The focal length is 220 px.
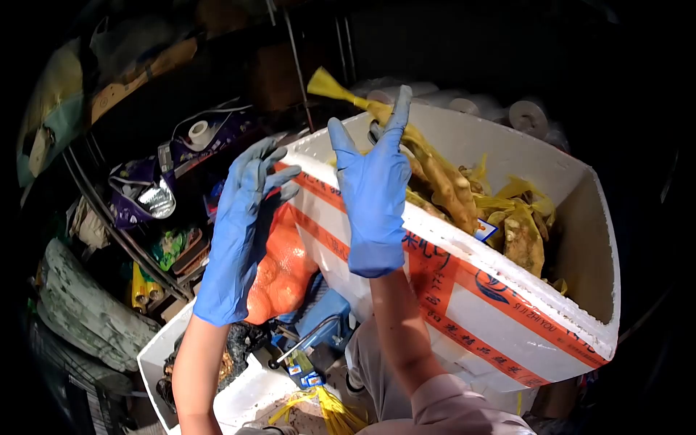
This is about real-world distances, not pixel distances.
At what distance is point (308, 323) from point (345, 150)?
0.638 m

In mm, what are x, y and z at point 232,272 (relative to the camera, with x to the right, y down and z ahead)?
(-102, 45, 178)

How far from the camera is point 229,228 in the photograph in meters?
0.171

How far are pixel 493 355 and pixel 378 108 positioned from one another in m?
0.352

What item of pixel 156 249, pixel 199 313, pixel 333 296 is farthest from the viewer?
pixel 156 249

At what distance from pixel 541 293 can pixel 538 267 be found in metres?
0.135

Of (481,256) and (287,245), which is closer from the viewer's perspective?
(481,256)

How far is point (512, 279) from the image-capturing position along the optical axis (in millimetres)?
155

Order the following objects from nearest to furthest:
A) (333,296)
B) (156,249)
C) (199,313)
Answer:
(199,313), (333,296), (156,249)

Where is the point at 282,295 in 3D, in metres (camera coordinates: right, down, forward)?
(-0.225, 0.258, 0.734)

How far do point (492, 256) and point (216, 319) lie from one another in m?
0.266

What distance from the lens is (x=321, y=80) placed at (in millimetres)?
226

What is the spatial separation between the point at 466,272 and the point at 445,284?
0.138 ft

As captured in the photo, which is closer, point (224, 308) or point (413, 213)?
point (224, 308)

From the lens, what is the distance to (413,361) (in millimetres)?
250

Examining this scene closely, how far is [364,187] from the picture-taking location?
7.20 inches

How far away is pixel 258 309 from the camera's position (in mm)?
646

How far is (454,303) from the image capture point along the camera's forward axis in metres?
0.221

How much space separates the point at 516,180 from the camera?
303mm

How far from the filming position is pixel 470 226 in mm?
241

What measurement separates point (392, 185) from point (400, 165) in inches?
0.89

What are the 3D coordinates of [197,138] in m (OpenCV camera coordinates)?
(-0.647, -0.366, 0.755)

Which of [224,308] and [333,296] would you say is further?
[333,296]
